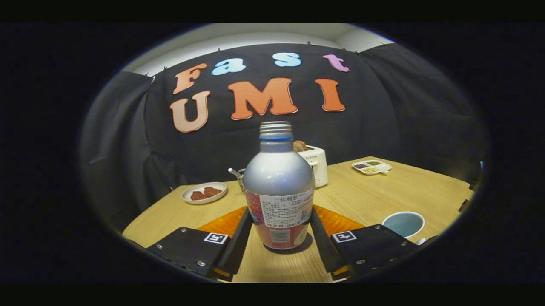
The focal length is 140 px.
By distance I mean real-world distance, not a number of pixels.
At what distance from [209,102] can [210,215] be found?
2.040ft

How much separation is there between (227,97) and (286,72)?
34.0 centimetres

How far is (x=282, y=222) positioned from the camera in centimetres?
10.4

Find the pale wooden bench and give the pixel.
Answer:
[383,191]

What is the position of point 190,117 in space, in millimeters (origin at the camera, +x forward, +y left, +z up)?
(647, 475, 269)

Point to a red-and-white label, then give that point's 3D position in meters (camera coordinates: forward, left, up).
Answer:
(282, 218), at (0.102, -0.006, -0.055)

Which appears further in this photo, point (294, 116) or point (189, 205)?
point (294, 116)

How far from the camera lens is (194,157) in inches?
28.47

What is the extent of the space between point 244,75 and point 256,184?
72.2 centimetres

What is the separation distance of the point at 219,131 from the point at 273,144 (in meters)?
0.664

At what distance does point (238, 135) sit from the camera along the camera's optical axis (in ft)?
2.251

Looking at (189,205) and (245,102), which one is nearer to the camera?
(189,205)

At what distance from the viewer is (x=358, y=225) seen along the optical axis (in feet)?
0.275

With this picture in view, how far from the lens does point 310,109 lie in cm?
64.8

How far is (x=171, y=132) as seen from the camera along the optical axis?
66.7 centimetres

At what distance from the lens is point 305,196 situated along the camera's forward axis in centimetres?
10.2

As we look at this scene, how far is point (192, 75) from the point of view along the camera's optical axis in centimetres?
56.4

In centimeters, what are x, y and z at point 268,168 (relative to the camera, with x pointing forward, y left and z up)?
(9.9, 0.5, -0.8)

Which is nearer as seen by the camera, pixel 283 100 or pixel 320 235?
pixel 320 235
